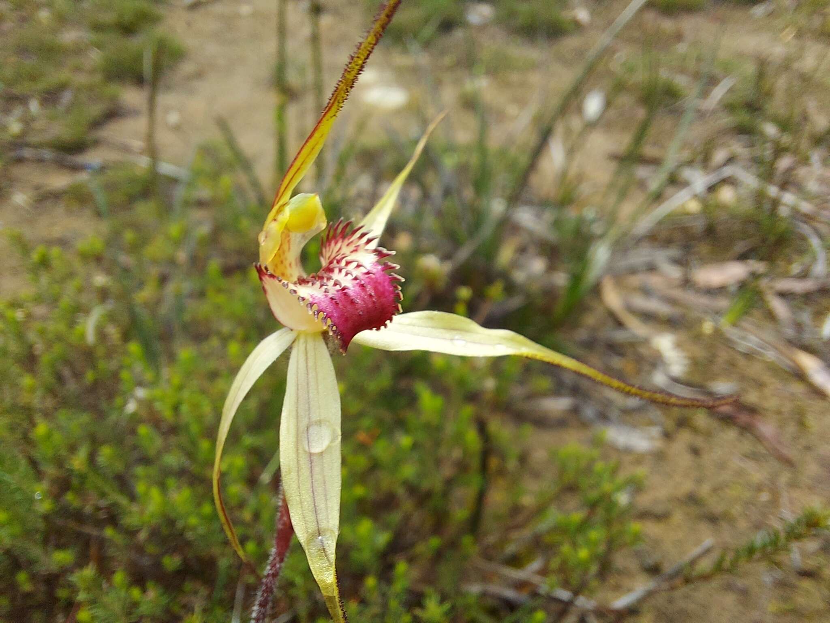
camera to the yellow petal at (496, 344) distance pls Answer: 3.0 in.
